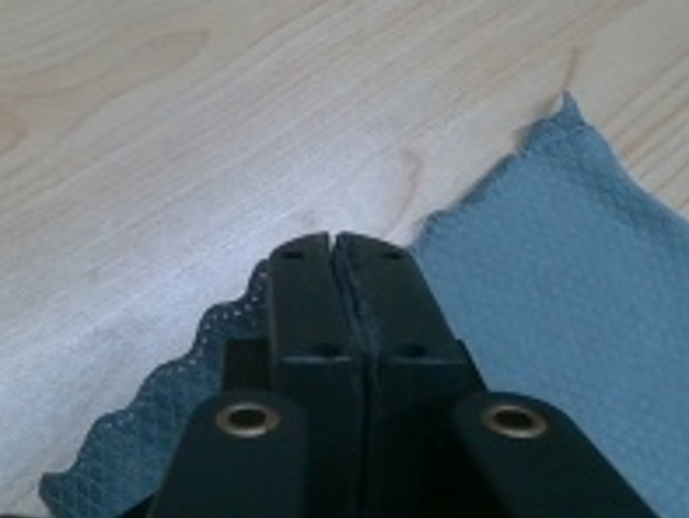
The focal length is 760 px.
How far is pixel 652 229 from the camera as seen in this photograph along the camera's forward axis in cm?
19.5

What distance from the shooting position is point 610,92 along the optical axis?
215mm

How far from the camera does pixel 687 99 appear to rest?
22.1 centimetres

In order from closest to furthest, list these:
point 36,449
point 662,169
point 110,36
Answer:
1. point 36,449
2. point 110,36
3. point 662,169

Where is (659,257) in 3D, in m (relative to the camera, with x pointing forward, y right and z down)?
(0.192, 0.075, 0.000)

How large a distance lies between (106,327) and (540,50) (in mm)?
141

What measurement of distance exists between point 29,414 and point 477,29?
0.506 feet

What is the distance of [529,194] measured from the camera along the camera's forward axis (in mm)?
192

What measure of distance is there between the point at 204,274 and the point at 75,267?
2.7 cm

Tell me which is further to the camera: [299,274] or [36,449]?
[36,449]

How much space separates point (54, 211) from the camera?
159 millimetres

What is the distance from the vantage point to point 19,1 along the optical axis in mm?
183

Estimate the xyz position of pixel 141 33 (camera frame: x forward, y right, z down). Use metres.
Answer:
(0.187, -0.051, -0.057)

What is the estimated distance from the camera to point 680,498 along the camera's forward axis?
6.32 inches

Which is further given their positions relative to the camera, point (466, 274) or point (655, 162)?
point (655, 162)

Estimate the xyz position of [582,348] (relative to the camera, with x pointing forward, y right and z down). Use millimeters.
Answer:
(175, 52, 20)

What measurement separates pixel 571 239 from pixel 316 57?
0.078 m

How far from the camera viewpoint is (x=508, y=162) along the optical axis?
0.194 metres

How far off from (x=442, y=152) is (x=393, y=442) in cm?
12.0

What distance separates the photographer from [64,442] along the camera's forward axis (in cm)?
13.8

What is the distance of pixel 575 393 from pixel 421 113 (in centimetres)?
7.7

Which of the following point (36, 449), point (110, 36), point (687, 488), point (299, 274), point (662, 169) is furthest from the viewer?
point (662, 169)

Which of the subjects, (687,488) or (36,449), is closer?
(36,449)
